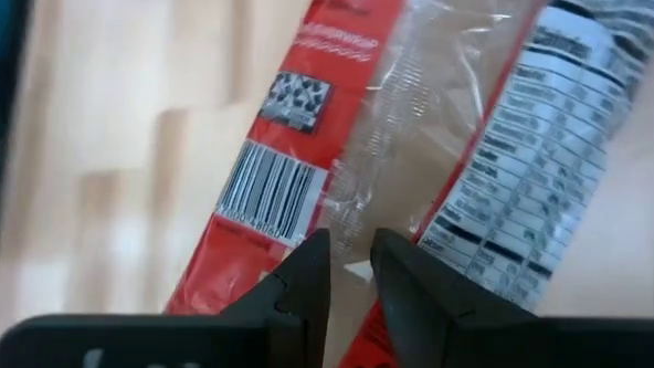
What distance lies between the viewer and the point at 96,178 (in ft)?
0.48

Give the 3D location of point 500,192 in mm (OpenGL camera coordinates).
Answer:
(46, -2, -97)

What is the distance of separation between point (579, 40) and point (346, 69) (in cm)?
6.3

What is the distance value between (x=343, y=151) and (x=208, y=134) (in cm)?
5.6

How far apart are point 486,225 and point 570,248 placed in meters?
0.02

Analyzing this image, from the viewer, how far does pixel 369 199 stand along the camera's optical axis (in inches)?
4.18

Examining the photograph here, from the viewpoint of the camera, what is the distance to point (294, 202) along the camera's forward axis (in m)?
0.11

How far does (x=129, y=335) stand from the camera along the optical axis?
0.04 metres

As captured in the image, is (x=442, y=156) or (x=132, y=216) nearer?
(x=442, y=156)

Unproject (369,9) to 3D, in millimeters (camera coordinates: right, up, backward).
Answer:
(13, 55, -112)

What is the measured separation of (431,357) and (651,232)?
0.219 ft

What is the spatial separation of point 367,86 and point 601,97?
0.202 feet

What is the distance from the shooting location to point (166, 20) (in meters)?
0.15

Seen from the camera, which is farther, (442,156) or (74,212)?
(74,212)

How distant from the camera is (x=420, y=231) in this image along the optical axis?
102 millimetres

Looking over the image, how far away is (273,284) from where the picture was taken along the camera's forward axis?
7.0cm

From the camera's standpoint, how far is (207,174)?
131mm

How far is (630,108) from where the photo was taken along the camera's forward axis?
9.5 cm

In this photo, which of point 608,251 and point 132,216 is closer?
point 608,251

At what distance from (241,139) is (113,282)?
74mm

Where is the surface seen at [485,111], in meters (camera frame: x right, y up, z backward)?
(0.045, 0.021, -0.102)
